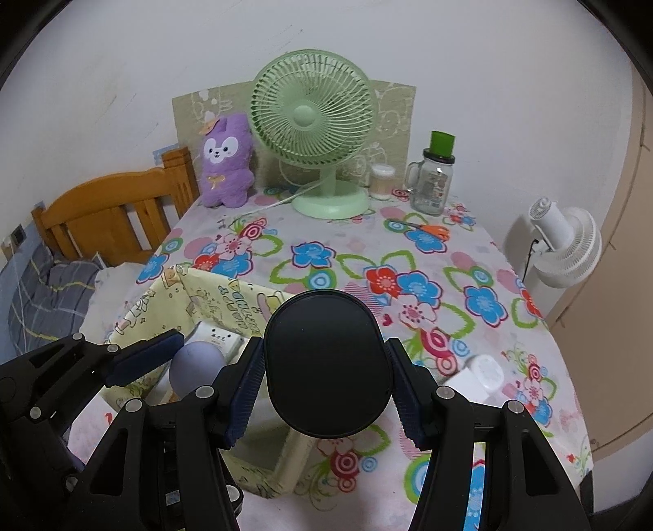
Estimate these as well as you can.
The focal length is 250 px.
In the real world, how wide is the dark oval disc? 0.054 m
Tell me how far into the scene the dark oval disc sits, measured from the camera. 0.106 m
